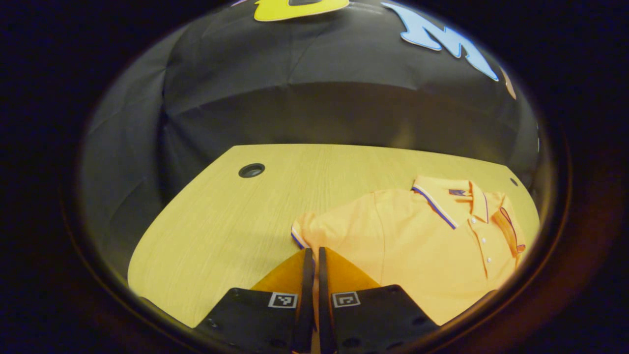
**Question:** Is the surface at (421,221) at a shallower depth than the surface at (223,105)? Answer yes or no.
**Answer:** yes

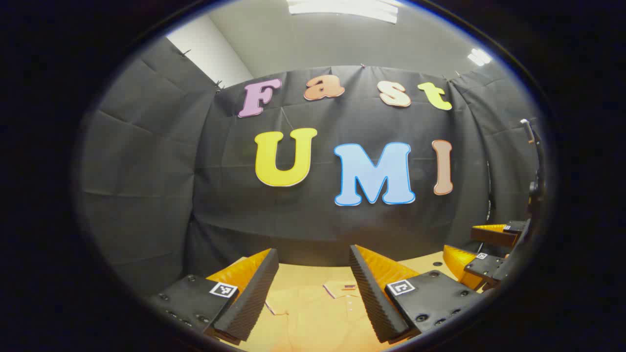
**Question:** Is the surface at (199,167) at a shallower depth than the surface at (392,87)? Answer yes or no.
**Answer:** no

